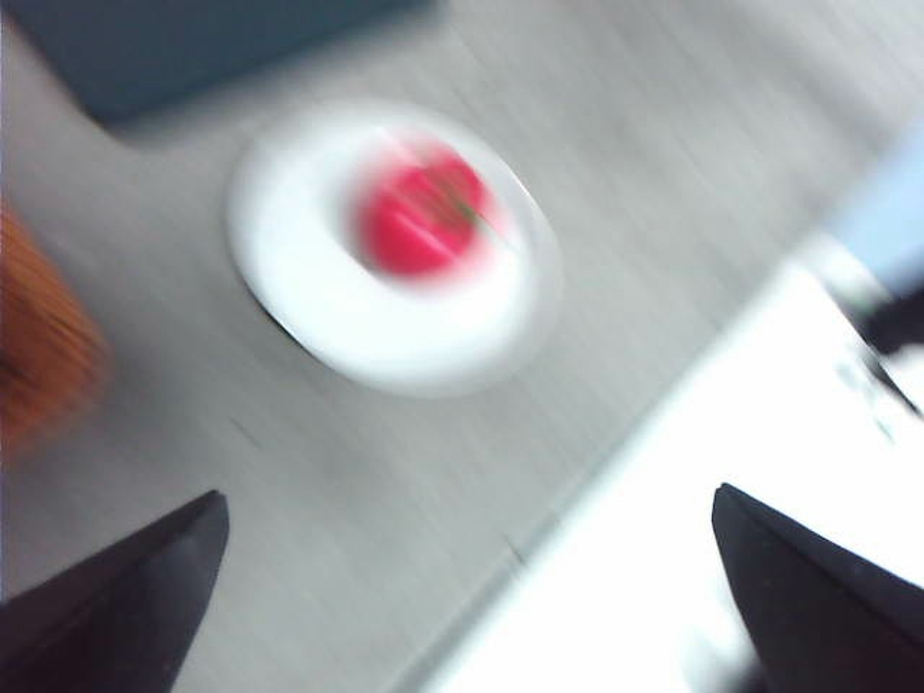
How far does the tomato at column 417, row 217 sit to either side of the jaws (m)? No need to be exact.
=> Left 0.03m.
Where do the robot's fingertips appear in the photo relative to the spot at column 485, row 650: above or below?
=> Above.
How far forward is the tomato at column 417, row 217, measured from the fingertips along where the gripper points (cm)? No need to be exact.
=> 26cm.
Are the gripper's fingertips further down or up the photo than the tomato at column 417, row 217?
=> Down.
